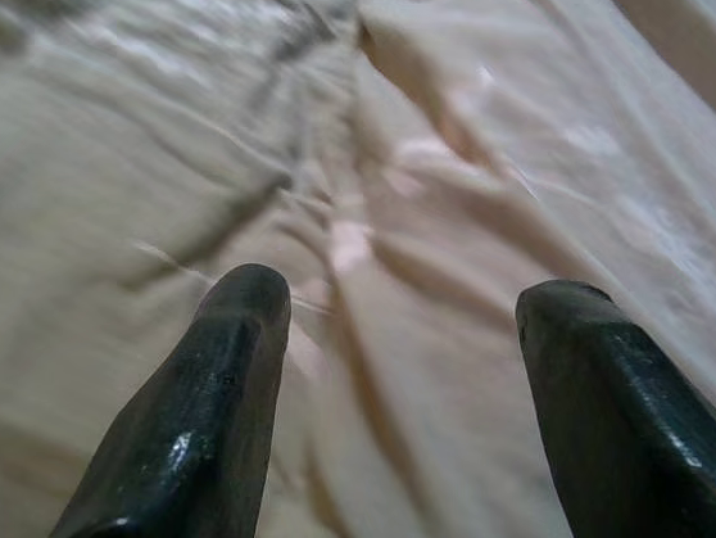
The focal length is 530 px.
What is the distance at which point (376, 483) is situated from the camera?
144 mm

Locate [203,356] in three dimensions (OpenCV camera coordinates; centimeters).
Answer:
(-2.0, 1.1, 6.8)

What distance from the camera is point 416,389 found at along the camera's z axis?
14.9 centimetres

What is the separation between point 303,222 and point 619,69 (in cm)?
15.9

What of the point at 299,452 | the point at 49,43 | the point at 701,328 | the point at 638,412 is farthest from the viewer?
the point at 49,43

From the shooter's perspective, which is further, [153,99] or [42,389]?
[153,99]

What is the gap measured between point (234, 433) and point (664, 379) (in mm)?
54

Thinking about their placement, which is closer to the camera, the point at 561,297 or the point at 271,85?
the point at 561,297

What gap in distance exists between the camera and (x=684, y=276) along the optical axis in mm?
181

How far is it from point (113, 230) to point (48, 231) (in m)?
0.024

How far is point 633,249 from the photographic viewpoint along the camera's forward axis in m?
0.180

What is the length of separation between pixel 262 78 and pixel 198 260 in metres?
0.114

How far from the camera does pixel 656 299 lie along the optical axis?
0.173m

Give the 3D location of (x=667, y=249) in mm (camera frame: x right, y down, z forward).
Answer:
(112, -7, 184)

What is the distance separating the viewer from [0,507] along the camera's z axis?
0.574 ft

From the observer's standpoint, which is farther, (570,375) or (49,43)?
(49,43)

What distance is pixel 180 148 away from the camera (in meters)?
0.247

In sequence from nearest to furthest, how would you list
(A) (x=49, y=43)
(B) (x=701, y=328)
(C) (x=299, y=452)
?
(B) (x=701, y=328) → (C) (x=299, y=452) → (A) (x=49, y=43)

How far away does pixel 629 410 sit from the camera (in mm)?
62

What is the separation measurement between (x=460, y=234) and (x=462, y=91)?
2.73 inches

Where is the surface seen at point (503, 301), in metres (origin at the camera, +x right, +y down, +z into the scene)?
(0.045, 0.010, 0.159)

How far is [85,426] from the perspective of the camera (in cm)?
18.9

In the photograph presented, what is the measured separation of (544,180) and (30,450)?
0.204m
